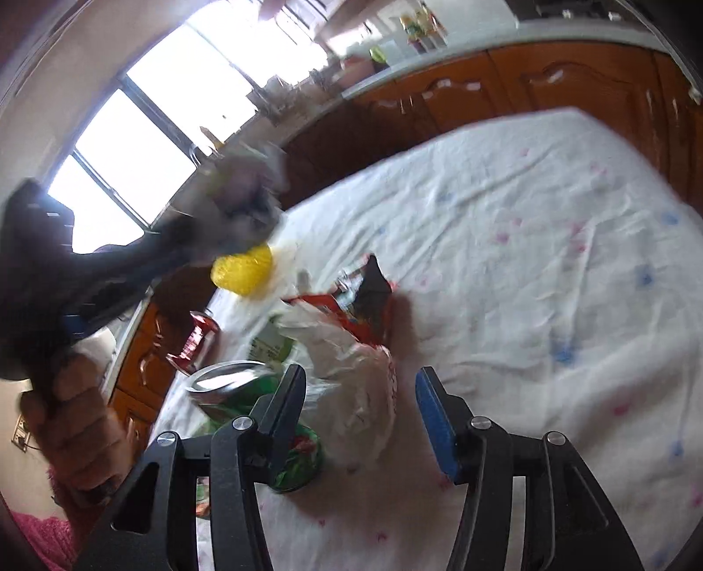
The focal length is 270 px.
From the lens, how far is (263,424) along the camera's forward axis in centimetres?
7.8

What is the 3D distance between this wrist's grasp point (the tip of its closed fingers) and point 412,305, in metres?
0.07

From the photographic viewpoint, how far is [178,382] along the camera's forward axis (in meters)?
0.37

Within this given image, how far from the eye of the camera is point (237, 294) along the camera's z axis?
383 millimetres

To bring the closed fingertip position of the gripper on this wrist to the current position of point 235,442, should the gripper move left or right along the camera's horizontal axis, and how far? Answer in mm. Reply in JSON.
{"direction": "left", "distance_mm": 36}

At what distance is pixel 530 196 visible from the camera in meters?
0.17

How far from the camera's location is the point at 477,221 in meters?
0.19

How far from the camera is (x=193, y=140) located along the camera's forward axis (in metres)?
1.40

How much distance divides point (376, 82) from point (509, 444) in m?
1.23

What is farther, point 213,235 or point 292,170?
point 292,170

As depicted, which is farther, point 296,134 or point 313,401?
point 296,134

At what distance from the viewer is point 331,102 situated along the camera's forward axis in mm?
1139

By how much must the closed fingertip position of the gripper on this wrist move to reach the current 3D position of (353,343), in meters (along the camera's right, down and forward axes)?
(-0.003, -0.015, 0.007)

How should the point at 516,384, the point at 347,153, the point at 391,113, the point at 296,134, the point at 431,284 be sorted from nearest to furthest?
the point at 516,384 → the point at 431,284 → the point at 391,113 → the point at 296,134 → the point at 347,153

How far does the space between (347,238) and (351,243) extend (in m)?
0.02

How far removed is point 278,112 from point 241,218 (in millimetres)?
1650

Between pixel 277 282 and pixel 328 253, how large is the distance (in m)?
0.09

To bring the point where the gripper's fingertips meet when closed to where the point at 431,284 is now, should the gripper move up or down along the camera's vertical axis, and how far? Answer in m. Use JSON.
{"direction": "up", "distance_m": 0.048}

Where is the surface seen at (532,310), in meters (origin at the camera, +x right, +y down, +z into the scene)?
(0.096, 0.005, 0.126)

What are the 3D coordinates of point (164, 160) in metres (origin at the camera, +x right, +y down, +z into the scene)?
(-1.369, -1.003, 1.368)

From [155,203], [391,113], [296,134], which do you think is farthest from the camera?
[155,203]

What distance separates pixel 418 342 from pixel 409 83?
100.5 cm

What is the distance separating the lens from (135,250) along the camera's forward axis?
9.6cm

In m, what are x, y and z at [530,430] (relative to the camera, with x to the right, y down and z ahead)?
(0.078, 0.058, 0.093)

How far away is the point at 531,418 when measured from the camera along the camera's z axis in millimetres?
96

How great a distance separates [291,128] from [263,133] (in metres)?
0.18

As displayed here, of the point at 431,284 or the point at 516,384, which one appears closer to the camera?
the point at 516,384
